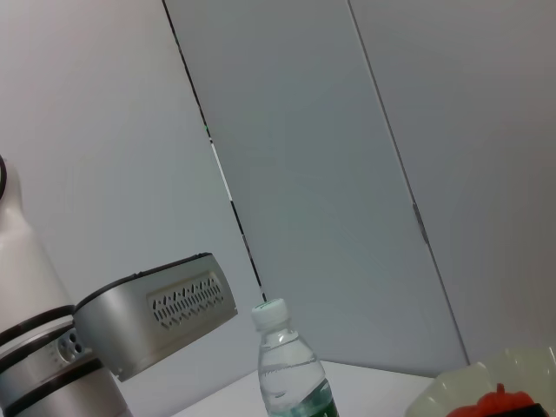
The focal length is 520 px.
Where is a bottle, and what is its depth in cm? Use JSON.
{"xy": [291, 374], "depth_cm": 45.2}
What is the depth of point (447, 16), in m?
0.488
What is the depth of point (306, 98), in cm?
68.2
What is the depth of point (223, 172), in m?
0.919
